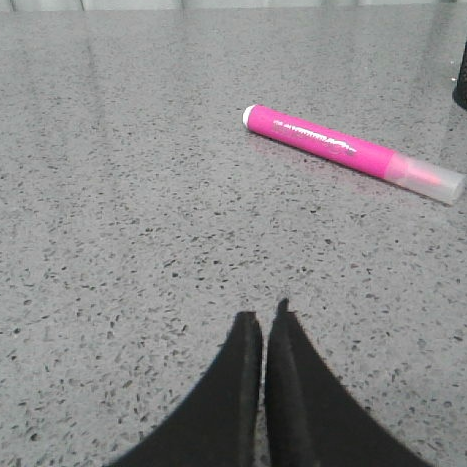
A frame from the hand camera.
From the end effector fingertips to the magenta pen it is 162 millimeters.
